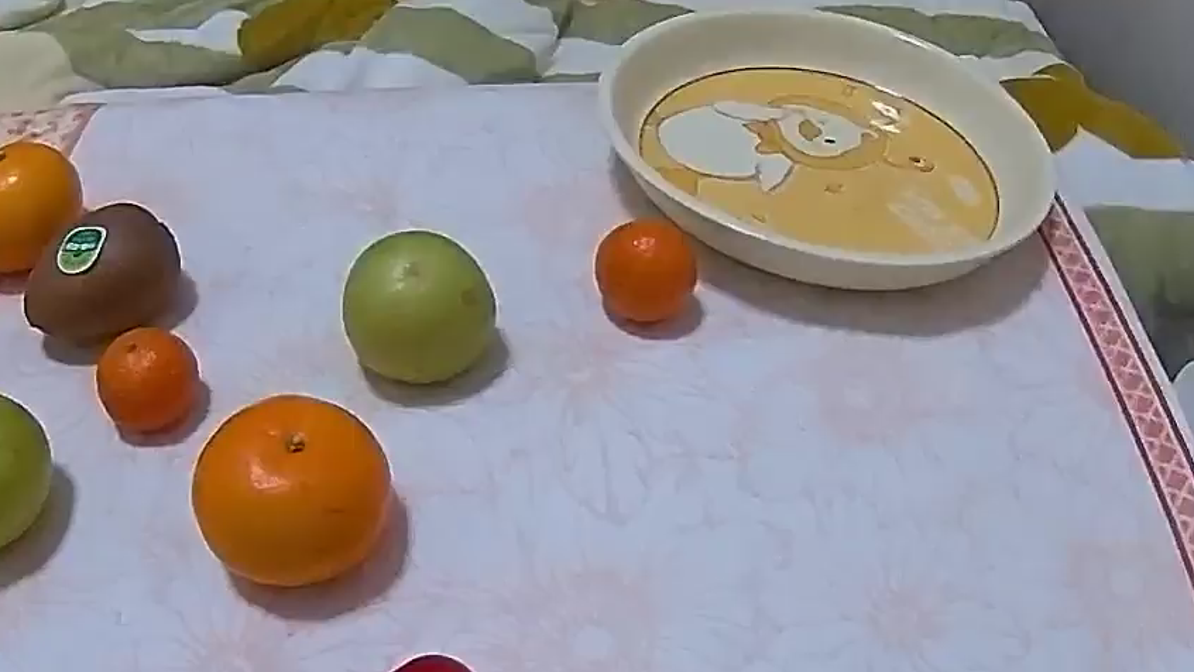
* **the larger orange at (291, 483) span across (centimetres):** 5.9
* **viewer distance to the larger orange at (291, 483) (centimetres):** 28.7
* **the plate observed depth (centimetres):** 47.1
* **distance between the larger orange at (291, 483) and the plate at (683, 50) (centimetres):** 30.6
